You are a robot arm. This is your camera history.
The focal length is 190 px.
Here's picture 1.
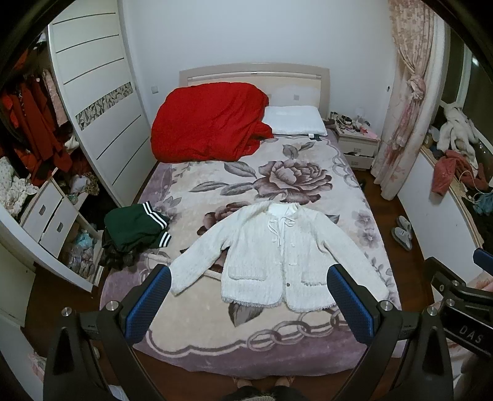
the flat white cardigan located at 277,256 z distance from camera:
0.761 m
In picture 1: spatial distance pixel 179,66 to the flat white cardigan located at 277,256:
1.825 m
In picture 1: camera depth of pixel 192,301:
0.644 m
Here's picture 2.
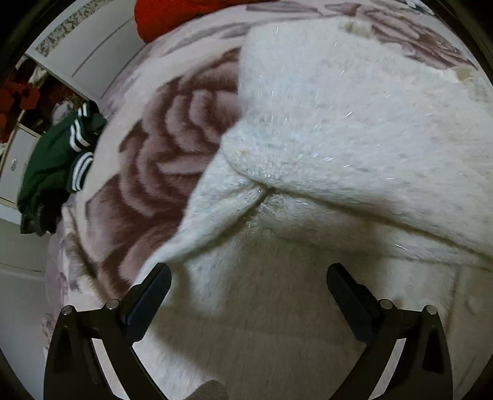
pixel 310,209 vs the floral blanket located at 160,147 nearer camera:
Pixel 310,209
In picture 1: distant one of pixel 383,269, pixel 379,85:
Pixel 379,85
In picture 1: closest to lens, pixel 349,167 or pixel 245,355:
Pixel 245,355
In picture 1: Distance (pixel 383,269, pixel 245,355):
0.714 m
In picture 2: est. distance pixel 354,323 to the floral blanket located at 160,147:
0.245 m
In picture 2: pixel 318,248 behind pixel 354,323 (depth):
0.053 m
